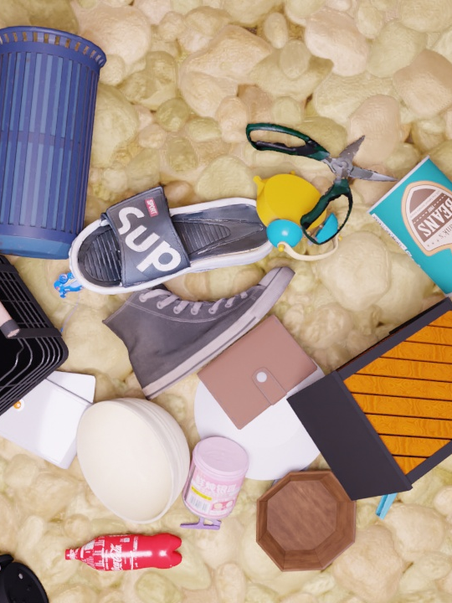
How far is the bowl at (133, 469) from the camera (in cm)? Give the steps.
Edge pixels: (135, 398), (135, 524)
Real span across the line of sight ≈ 14.9 cm
Span in pixels = 524 - 398 = 126 px
Focal length ≈ 770 px
Depth = focal length * real span / span in pixels = 770 * 14.9 / 126 = 91.1 cm
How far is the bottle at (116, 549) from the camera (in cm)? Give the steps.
Edge pixels: (64, 555), (178, 551)
Real span across the line of sight ≈ 13.9 cm
Span in pixels = sqrt((178 - 64)^2 + (555 - 551)^2) = 114 px
Depth = focal length * real span / span in pixels = 770 * 13.9 / 114 = 93.9 cm
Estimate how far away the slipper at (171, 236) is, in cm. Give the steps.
Edge pixels: (68, 259), (258, 213)
Real span across the line of sight ≈ 23.1 cm
Span in pixels = sqrt((258 - 68)^2 + (259 - 213)^2) = 195 px
Depth = focal length * real span / span in pixels = 770 * 23.1 / 195 = 91.2 cm
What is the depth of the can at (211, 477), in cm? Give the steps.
Edge pixels: (223, 436), (203, 529)
Real span across the line of sight ≈ 11.3 cm
Span in pixels = sqrt((223 - 203)^2 + (529 - 436)^2) = 95 px
Depth = focal length * real span / span in pixels = 770 * 11.3 / 95 = 91.6 cm
